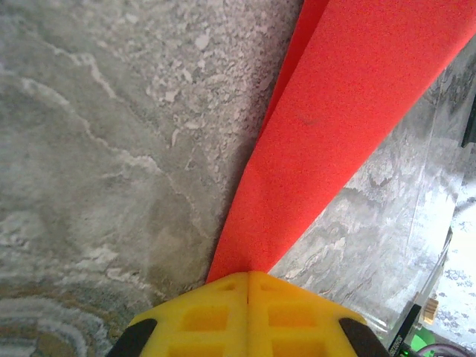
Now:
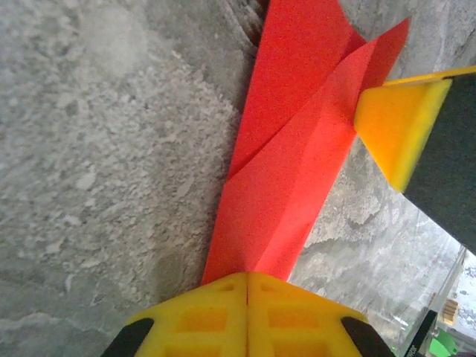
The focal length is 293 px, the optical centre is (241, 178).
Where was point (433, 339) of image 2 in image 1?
[416, 334]
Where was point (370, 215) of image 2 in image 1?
[385, 179]
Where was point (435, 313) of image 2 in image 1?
[419, 307]
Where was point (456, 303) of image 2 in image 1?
[436, 302]
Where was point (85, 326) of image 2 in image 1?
[177, 189]
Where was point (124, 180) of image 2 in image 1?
[227, 54]
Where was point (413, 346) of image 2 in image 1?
[399, 336]
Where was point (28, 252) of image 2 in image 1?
[153, 91]
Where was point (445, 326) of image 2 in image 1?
[425, 325]
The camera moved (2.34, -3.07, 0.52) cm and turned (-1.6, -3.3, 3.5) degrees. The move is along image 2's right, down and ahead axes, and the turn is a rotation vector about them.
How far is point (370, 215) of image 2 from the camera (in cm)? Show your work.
Match in image 1: (385, 179)
Lens distortion: small
Without the rotation = (385, 179) rotated by (1.6, 3.3, -3.5) degrees = (406, 161)
Parallax in y = 161 - 215 = -54 px
Pixels from centre = 161 - 178 = -17 px
Depth = (focal length · move down - pixels from centre · move ahead) / parallax = (293 · (-3.07) - (-17) · 0.52) / (-54) = (-899.51 - (-8.84)) / (-54) = -890.67 / (-54) = 16.5 cm
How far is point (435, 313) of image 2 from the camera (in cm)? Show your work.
Match in image 1: (419, 307)
Lens distortion: small
Without the rotation = (419, 307) rotated by (1.6, 3.3, -3.5) degrees = (448, 290)
Parallax in y = 290 - 313 = -23 px
Pixels from centre = 290 - 178 = 112 px
Depth = (focal length · move down - pixels from centre · move ahead) / parallax = (293 · (-3.07) - 112 · 0.52) / (-23) = (-899.51 - 58.24) / (-23) = -957.75 / (-23) = 41.6 cm
